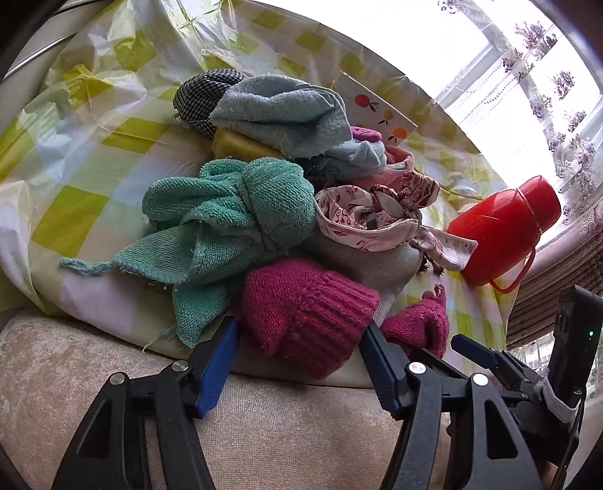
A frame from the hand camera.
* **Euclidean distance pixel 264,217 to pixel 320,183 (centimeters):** 10.7
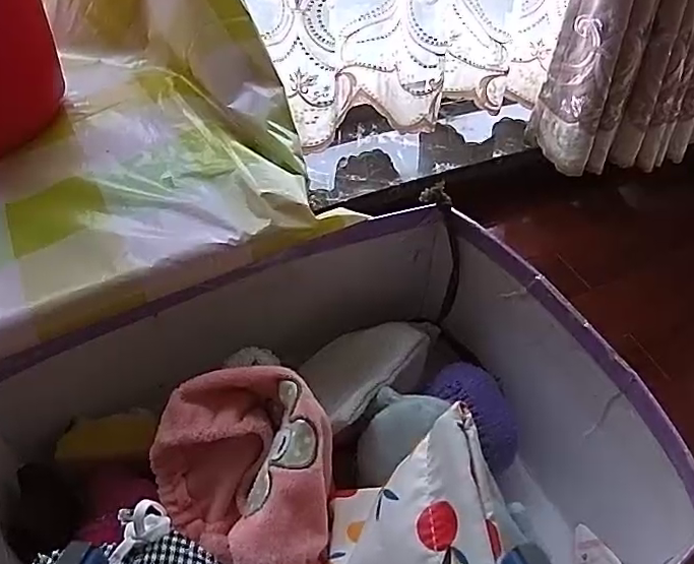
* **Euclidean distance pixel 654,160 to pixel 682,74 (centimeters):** 22.1
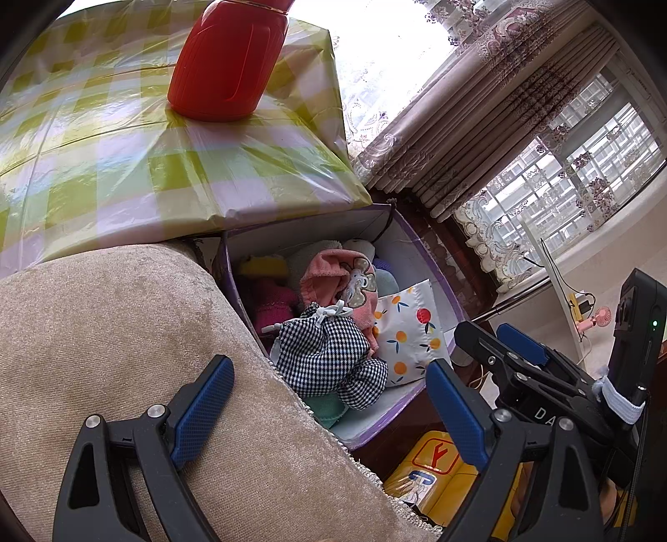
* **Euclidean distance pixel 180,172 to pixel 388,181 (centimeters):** 138.2
